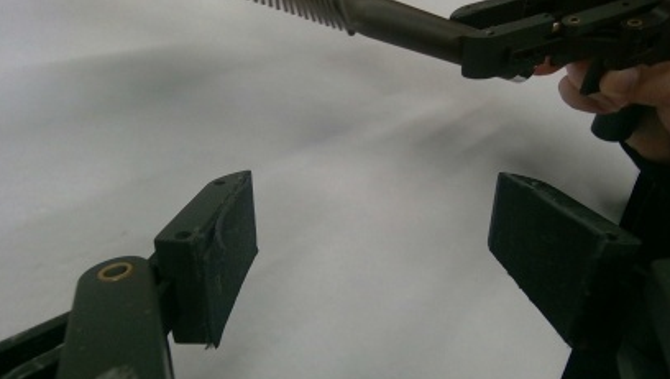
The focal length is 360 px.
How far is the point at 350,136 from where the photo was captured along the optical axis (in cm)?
21.3

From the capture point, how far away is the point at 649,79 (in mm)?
177

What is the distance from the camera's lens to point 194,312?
0.222ft

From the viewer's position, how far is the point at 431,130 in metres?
0.249

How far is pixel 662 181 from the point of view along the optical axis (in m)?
0.254

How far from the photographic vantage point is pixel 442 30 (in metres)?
0.162

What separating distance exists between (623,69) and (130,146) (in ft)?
0.745

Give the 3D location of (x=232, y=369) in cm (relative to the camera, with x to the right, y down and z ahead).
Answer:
(-3.8, 6.6, 13.0)

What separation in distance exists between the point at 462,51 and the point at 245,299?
5.87 inches

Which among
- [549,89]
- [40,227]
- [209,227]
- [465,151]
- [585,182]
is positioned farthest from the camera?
[549,89]

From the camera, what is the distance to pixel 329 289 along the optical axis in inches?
6.35

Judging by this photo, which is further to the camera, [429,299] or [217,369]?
[429,299]

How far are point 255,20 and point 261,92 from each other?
6.1cm

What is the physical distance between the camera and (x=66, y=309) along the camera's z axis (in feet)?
0.387

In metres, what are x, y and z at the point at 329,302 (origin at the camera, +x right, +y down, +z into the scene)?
(-0.003, 0.050, 0.158)

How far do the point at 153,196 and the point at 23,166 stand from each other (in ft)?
0.149

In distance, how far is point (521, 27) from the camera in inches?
6.35

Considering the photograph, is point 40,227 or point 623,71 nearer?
point 40,227

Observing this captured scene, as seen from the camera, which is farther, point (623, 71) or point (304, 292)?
point (623, 71)

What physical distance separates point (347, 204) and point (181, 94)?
0.101 meters

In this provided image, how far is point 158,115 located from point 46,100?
42 millimetres

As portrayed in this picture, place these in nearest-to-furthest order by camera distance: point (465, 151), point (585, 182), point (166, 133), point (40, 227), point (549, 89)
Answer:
point (40, 227) → point (166, 133) → point (465, 151) → point (585, 182) → point (549, 89)

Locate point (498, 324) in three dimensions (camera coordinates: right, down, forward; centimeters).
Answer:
(9.0, 7.4, 19.4)
